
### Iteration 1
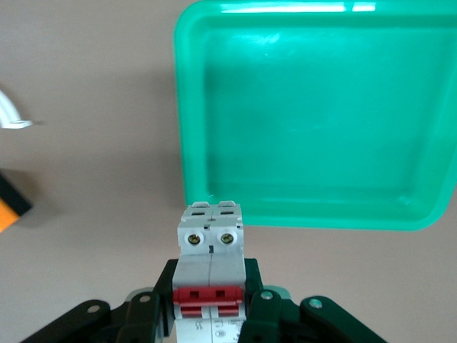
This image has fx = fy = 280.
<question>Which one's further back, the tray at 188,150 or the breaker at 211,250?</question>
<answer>tray</answer>

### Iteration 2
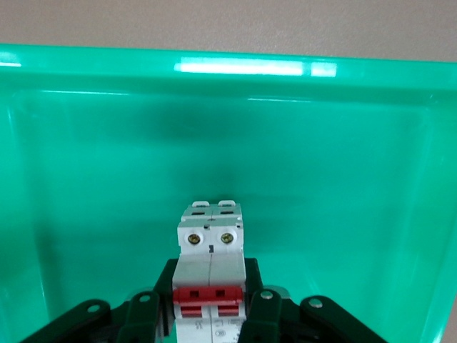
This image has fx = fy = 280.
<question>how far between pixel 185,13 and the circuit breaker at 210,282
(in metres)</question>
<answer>0.15</answer>
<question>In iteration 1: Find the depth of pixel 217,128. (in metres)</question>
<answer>0.35</answer>
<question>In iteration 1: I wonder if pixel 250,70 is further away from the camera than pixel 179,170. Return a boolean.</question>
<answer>false</answer>
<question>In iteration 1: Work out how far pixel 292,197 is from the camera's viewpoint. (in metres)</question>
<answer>0.38</answer>
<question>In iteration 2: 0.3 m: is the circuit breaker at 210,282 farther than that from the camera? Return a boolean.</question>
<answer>false</answer>
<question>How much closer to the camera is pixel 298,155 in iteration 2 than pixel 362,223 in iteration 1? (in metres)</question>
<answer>0.17</answer>
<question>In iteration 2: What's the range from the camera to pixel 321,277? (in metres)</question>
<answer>0.22</answer>
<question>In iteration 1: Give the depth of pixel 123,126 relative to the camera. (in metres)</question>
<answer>0.36</answer>
